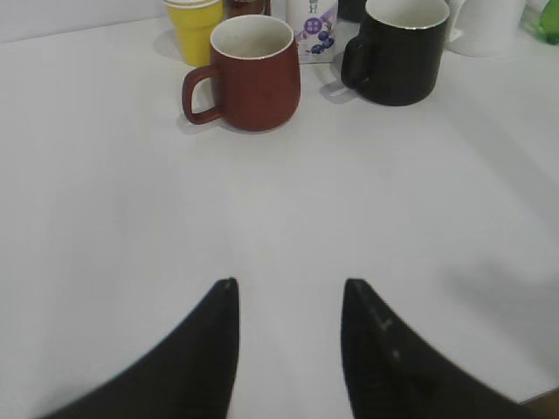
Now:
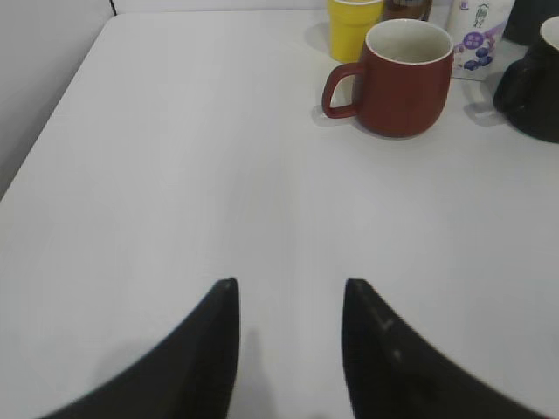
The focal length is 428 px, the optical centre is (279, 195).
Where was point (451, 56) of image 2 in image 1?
[293, 44]
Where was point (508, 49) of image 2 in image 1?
[346, 28]
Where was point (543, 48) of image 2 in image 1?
[371, 23]
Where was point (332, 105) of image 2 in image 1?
[195, 111]
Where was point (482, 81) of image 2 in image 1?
[330, 62]
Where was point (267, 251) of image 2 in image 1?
[161, 274]
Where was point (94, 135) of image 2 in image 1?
out of view
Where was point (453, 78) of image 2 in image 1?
[303, 64]
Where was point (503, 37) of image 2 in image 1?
[339, 19]
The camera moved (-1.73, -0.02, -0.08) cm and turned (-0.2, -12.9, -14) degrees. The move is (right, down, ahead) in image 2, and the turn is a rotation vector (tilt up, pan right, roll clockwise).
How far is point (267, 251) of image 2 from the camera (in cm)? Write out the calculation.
Same point in image 1: (161, 274)
Lens distortion: small
Without the rotation = (161, 274) rotated by (0.2, 12.9, 14) degrees = (245, 251)
Shift in x = 245 - 267 = -22 px
Pixels from centre = 245 - 279 = -34 px
Depth = (focal length * move right - pixels from centre * move ahead) / shift = (428 * (-1.73) - (-34) * (-0.08)) / (-22) = (-740.44 - 2.72) / (-22) = -743.16 / (-22) = 33.8 cm
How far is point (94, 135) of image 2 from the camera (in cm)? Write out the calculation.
Same point in image 1: out of view, so can't triangulate
Depth: about 43.6 cm
